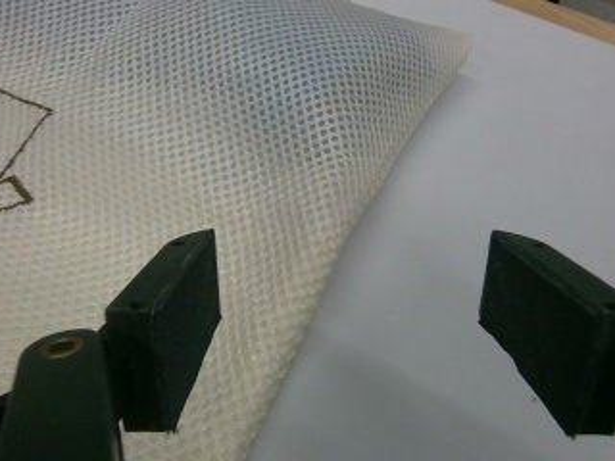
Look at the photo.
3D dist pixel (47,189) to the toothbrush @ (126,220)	Can't see any toothbrush.
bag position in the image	(147,123)
